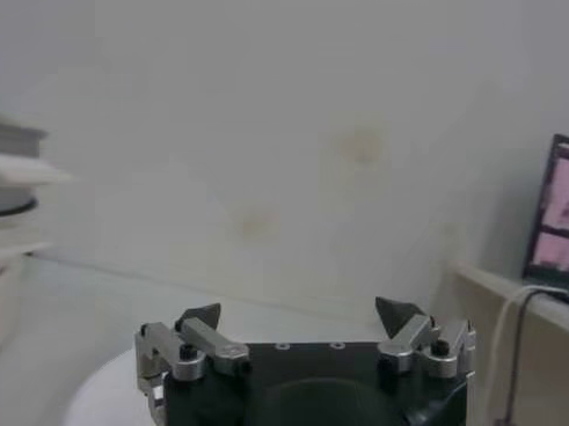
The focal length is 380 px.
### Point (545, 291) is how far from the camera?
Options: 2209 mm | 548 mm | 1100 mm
548 mm

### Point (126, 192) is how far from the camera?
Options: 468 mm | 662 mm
662 mm

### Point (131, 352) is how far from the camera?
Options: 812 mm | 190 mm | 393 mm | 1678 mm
393 mm

